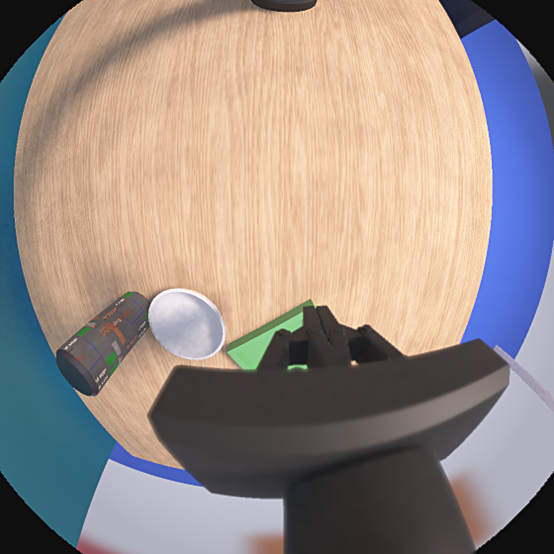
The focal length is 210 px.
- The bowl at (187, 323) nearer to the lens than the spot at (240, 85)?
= no
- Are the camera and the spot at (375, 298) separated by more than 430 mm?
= no
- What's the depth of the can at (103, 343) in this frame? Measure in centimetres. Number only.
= 13.4
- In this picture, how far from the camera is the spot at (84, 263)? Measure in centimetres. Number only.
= 20.5
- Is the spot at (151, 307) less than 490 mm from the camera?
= yes
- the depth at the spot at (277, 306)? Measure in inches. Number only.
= 9.3
